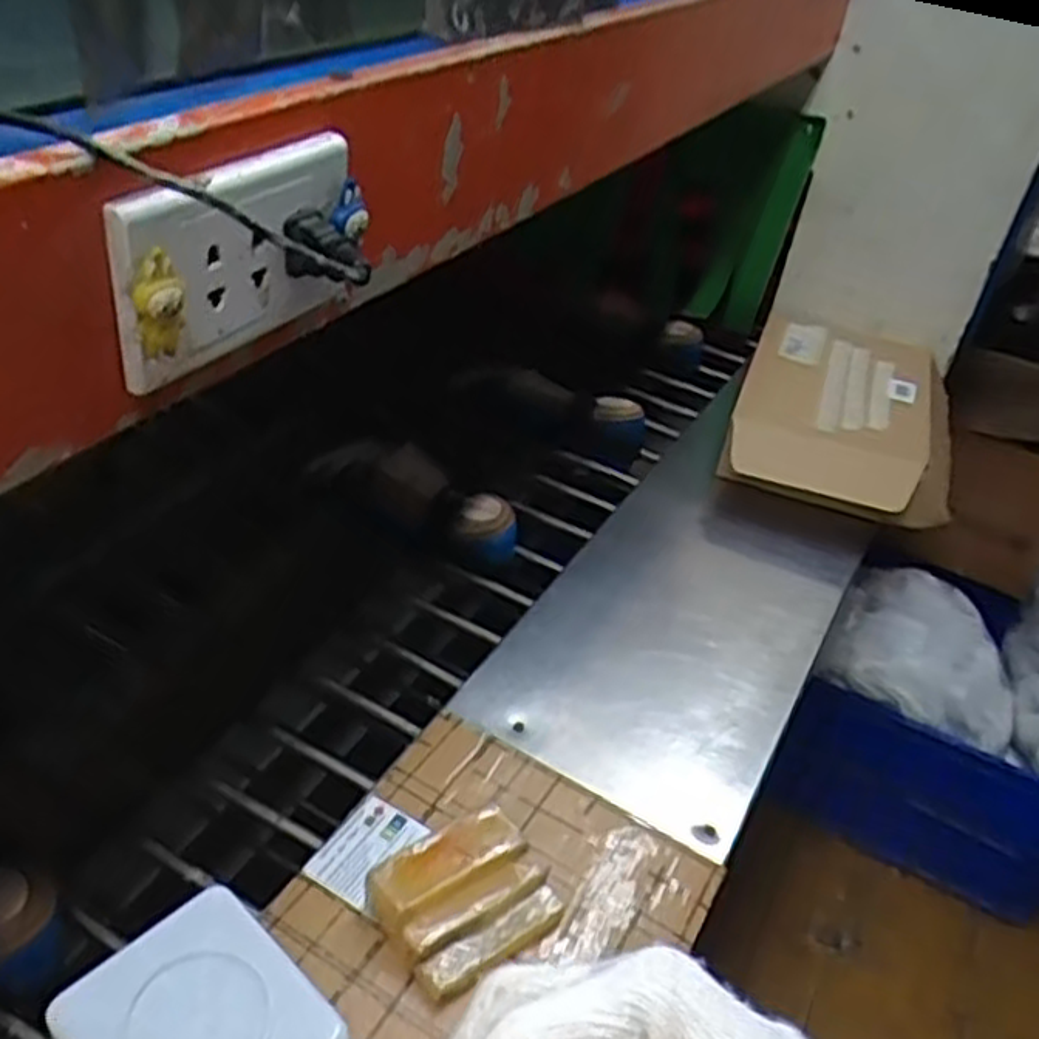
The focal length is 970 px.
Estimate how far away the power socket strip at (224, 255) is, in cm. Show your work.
Edges: (106, 254), (347, 176)
Physical size ~ 9.6 cm
Size in the image = sqrt((347 - 106)**2 + (254 - 176)**2) = 253 px
Depth = focal length * physical size / size in the image = 970 * 9.6 / 253 = 36.8 cm
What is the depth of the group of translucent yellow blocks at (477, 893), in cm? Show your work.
Edges: (389, 938), (527, 844)
Physical size ~ 10.2 cm
Size in the image = sqrt((527 - 389)**2 + (938 - 844)**2) = 167 px
Depth = focal length * physical size / size in the image = 970 * 10.2 / 167 = 59.2 cm
